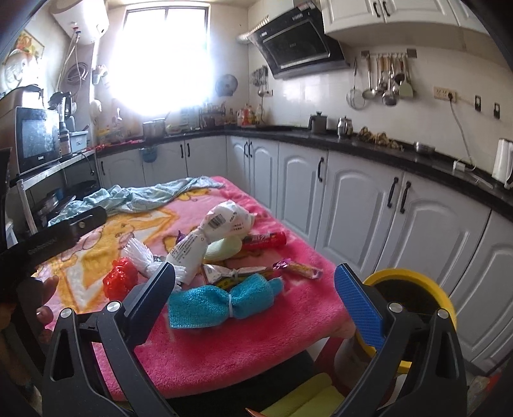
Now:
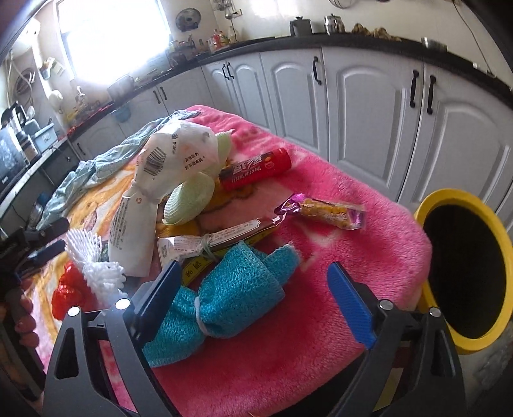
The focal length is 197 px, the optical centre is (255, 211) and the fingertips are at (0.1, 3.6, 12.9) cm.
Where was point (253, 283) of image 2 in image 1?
[262, 289]
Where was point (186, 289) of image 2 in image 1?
[223, 290]
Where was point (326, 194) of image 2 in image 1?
[303, 261]
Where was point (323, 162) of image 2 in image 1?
[305, 244]
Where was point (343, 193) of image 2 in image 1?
[312, 262]
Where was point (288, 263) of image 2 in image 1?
[278, 286]
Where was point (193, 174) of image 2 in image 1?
[232, 234]
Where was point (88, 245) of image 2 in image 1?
[147, 253]
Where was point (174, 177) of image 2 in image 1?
[224, 233]
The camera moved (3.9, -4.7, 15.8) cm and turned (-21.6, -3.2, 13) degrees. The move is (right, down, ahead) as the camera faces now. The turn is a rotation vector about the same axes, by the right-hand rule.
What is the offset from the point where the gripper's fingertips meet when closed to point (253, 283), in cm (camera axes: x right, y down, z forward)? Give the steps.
Same point in image 1: (262, 289)
Lens distortion: small
With the camera's turn undone = (262, 289) rotated by (21.6, 3.2, -13) degrees = (280, 207)
Disparity in y = 207 - 283 = -76 px
Pixels from centre = 207 - 211 = -4 px
Depth = (focal length * move down - pixels from centre * move ahead) / disparity = (197 * (-4.7) - (-4) * 15.8) / (-76) = (-925.9 - (-63.2)) / (-76) = -862.7 / (-76) = 11.4 cm
Right of the camera: about -0.1 cm
Down from the camera: about 4.4 cm
Offset = (right, down, depth) - fingertips = (-0.1, 4.4, 11.4) - (0.1, 3.6, 12.9) = (-0.2, 0.8, -1.5) cm
Is that point where the fingertips would close? yes
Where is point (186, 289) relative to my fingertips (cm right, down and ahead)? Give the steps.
Same point in image 1: (223, 290)
Lens distortion: large, but it has little effect on this depth
With the camera's turn undone = (223, 290) rotated by (21.6, 3.2, -13) degrees = (245, 216)
Disparity in y = 216 - 289 = -73 px
Pixels from centre = 216 - 211 = 5 px
Depth = (focal length * move down - pixels from centre * move ahead) / disparity = (197 * (-4.7) - 5 * 15.8) / (-73) = (-925.9 - 79) / (-73) = -1004.9 / (-73) = 13.8 cm
Right of the camera: about -5.3 cm
Down from the camera: about 6.0 cm
Offset = (right, down, depth) - fingertips = (-5.3, 6.0, 13.8) - (0.1, 3.6, 12.9) = (-5.4, 2.4, 0.9) cm
Is that point where the fingertips would close? no
